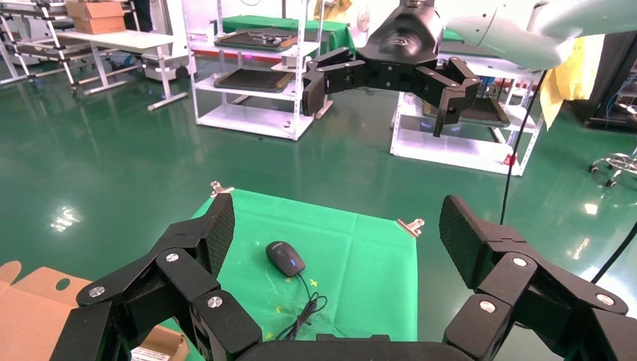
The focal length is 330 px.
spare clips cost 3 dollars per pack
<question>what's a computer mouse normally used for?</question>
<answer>moving a cursor and clicking</answer>
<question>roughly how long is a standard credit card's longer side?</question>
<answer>It's about 8.6 cm long.</answer>
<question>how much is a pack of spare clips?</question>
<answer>3 dollars per pack</answer>
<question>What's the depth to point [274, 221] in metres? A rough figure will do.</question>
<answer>Roughly 0.90 m.</answer>
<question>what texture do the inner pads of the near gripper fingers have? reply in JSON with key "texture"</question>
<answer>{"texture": "fine bumpy grid"}</answer>
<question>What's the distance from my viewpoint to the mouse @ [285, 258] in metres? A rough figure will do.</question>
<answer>The mouse @ [285, 258] sits about 0.75 m away.</answer>
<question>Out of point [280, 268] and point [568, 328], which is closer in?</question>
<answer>Point [568, 328], it seems.</answer>
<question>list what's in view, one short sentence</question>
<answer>There's a wired mouse on a green cloth, metal clips, a cardboard box, black grippers, part of a white robot arm and white shelves with dark trays.</answer>
